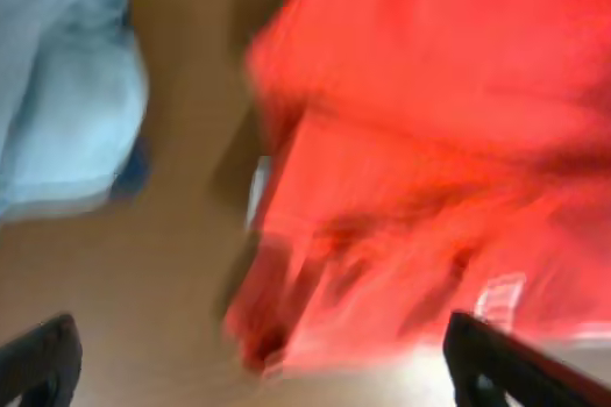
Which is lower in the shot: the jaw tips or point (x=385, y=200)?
The jaw tips
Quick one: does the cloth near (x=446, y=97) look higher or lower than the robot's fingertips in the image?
Higher
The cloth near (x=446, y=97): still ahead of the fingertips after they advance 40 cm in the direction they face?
No
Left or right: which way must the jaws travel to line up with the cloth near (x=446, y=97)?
right
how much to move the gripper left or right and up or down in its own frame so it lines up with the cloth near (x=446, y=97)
12.4 cm right / 2.1 cm up
